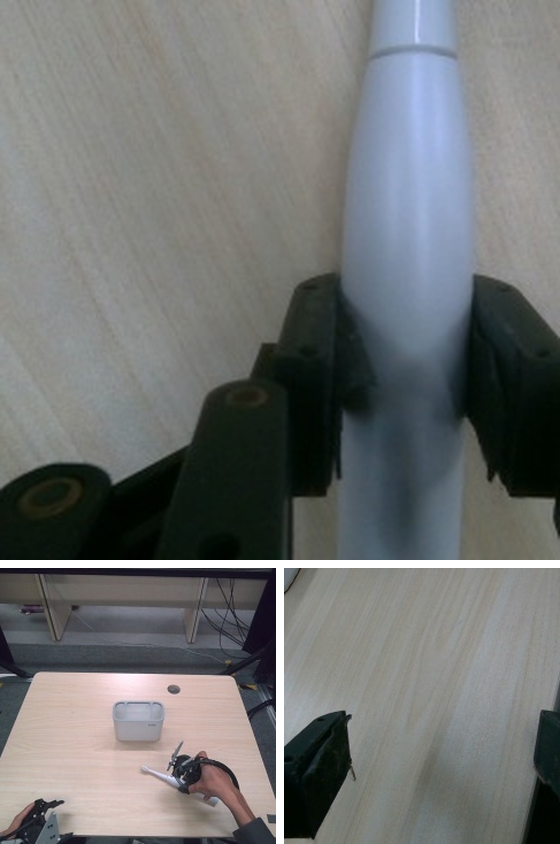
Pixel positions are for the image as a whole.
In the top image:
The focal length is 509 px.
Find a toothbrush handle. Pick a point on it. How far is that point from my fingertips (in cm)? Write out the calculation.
Where the fingertips would meet: at (393, 309), depth ≈ 11.2 cm
Toothbrush handle: at (405, 255), depth ≈ 8.2 cm
Ahead = object depth - fingertip depth = 8.2 - 11.2 = -3.0 cm
Right of the fingertips ≈ -0.1 cm
Down from the fingertips ≈ -1.0 cm
Straight-line distance = √(ahead² + right² + down²) = √((-3.0)² + (-0.1)² + (-1.0)²) = 3.2 cm
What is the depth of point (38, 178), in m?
0.106
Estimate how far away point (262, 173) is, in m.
0.107
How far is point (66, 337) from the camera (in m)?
0.112
